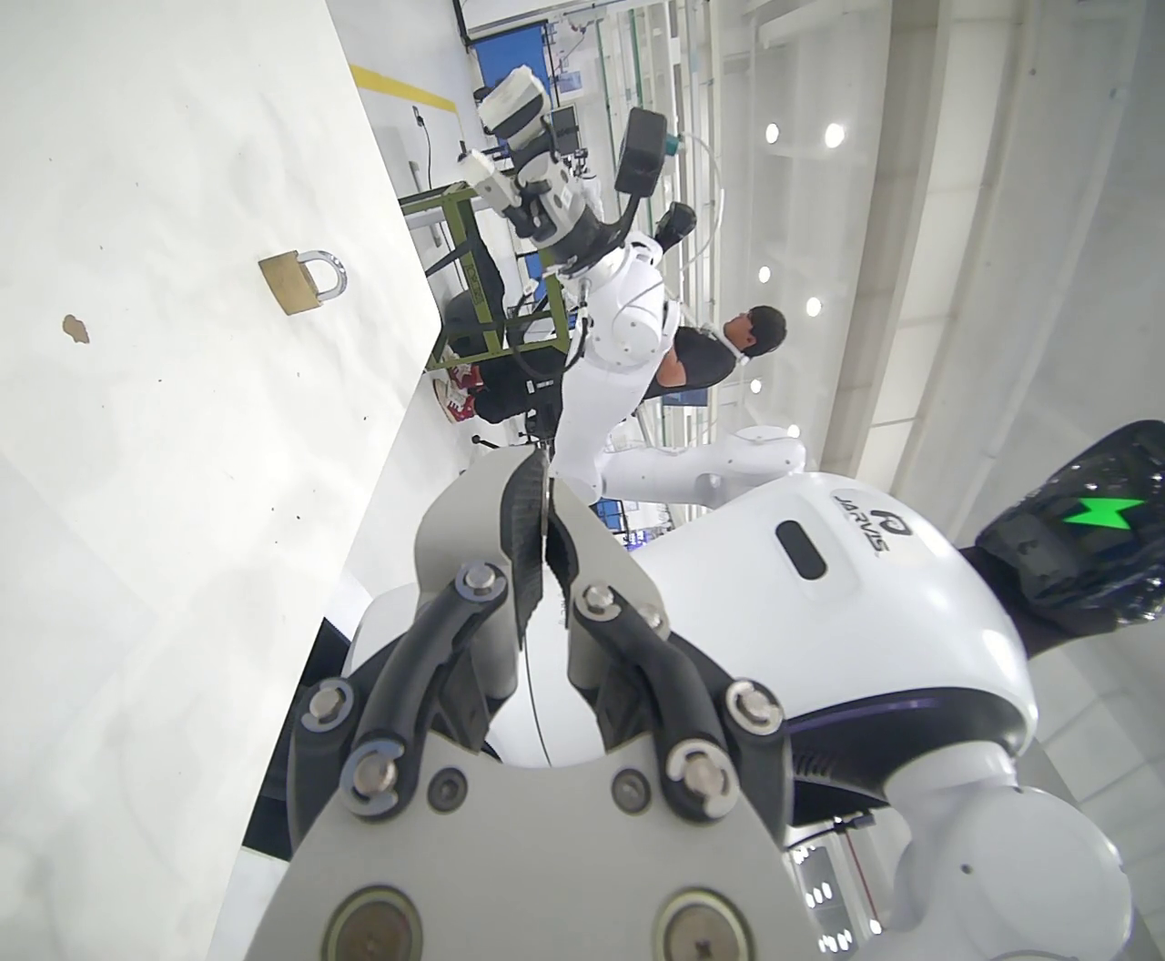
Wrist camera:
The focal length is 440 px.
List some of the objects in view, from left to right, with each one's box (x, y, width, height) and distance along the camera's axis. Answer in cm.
white humanoid robot: [248, 225, 917, 736]; 8.7 cm
brass padlock: [258, 250, 89, 66]; 33.8 cm
green metal frame: [400, 182, 170, 188]; 161.3 cm

